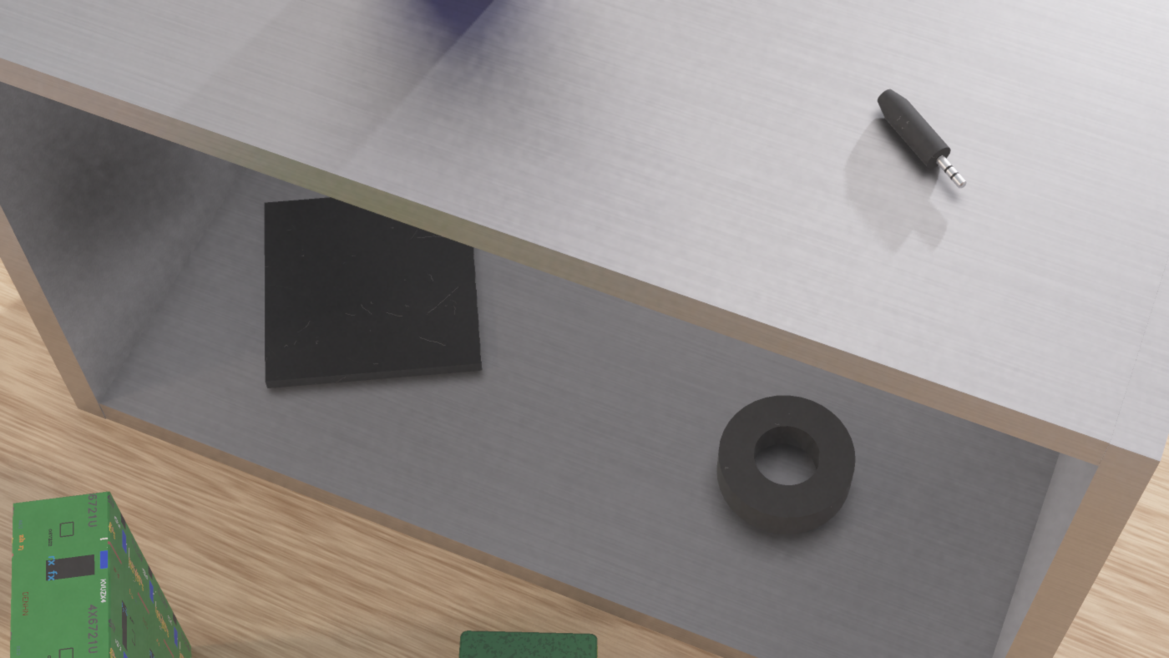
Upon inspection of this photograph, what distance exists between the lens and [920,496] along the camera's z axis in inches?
36.90

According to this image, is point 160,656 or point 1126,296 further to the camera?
point 160,656

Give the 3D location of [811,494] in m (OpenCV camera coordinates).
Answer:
(0.108, 0.079, 0.918)

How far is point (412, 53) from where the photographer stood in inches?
27.78

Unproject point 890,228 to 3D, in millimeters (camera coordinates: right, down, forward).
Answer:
(106, -35, 664)

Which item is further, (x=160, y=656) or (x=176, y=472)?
(x=176, y=472)

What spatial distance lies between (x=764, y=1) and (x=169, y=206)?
38.1 cm

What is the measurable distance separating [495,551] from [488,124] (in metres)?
0.298

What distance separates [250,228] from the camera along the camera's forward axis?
1022 millimetres

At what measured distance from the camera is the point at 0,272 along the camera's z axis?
1.030 m

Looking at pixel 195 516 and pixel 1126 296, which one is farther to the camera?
pixel 195 516

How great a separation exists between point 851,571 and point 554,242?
1.066 feet

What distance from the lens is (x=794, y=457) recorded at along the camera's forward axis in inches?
37.36

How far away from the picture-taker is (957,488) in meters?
0.939

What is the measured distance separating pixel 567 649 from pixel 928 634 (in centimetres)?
17.0

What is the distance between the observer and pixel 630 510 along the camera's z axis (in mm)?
936

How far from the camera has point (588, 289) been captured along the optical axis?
100.0cm
